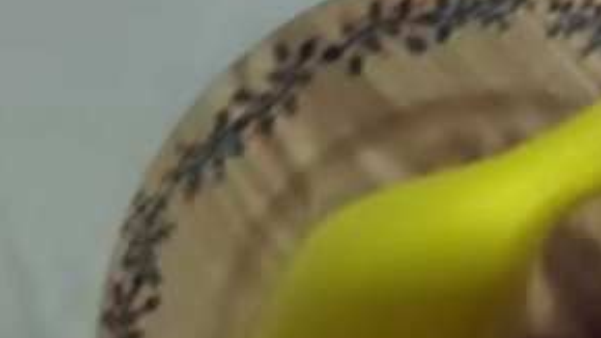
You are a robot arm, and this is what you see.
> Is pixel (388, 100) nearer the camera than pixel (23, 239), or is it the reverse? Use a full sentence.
Pixel (388, 100) and pixel (23, 239) differ in depth, and the closer of them is pixel (388, 100).
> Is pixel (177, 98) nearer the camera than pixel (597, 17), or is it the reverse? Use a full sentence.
Pixel (177, 98) and pixel (597, 17) differ in depth, and the closer of them is pixel (597, 17).
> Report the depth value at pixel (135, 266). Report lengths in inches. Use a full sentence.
In camera coordinates, pixel (135, 266) has a depth of 13.4 inches.
